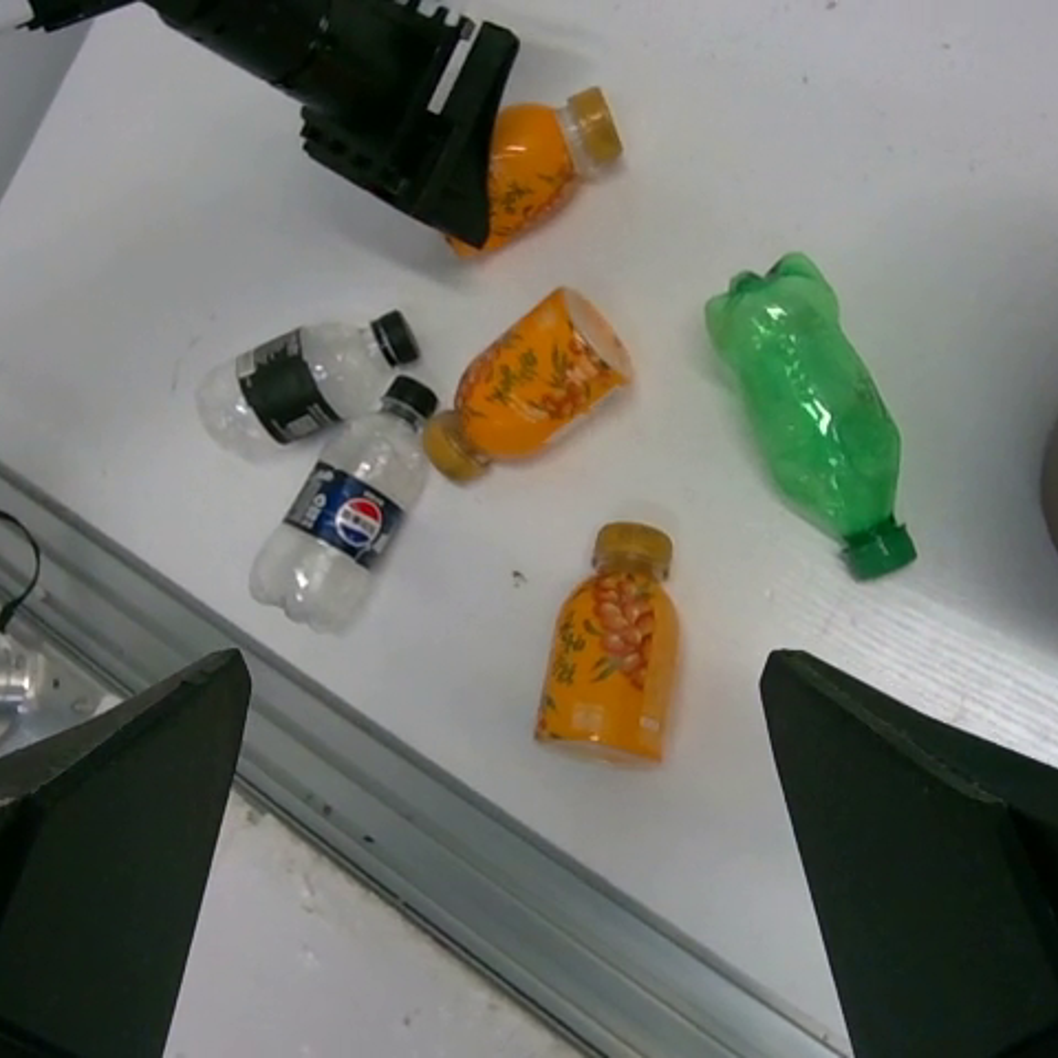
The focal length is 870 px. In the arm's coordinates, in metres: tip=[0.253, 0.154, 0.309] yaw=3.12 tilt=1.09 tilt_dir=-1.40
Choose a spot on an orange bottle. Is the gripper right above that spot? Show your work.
Orange bottle: pixel (607, 688)
Where the gripper would land: (728, 705)
Error right in the picture ≈ -0.046 m
Error up in the picture ≈ 0.007 m
Picture right, in the arm's axes = (cos(yaw), sin(yaw)) = (cos(3.12), sin(3.12)) = (-1.000, 0.022)
Picture up, in the arm's axes = (-sin(yaw), cos(yaw)) = (-0.022, -1.000)
Move = error right · picture right + error up · picture up = -0.046 · (-1.000, 0.022) + 0.007 · (-0.022, -1.000) = (0.046, -0.008) m
Target = tip + move = (0.253, 0.154) + (0.046, -0.008) = (0.299, 0.146) m
Length of the move = √(0.046² + (-0.008)²) = 0.047 m
Lined up (within 0.02 m)? 0.047 ≥ 0.02, so no
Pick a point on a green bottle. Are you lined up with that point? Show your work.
Green bottle: pixel (827, 435)
Where the gripper would land: (728, 705)
Error right in the picture ≈ 0.059 m
Error up in the picture ≈ 0.121 m
Picture right, in the arm's axes = (cos(yaw), sin(yaw)) = (cos(3.12), sin(3.12)) = (-1.000, 0.022)
Picture up, in the arm's axes = (-sin(yaw), cos(yaw)) = (-0.022, -1.000)
Move = error right · picture right + error up · picture up = 0.059 · (-1.000, 0.022) + 0.121 · (-0.022, -1.000) = (-0.062, -0.120) m
Target = tip + move = (0.253, 0.154) + (-0.062, -0.120) = (0.191, 0.034) m
Length of the move = √((-0.062)² + (-0.120)²) = 0.135 m
Lined up (within 0.02 m)? 0.135 ≥ 0.02, so no
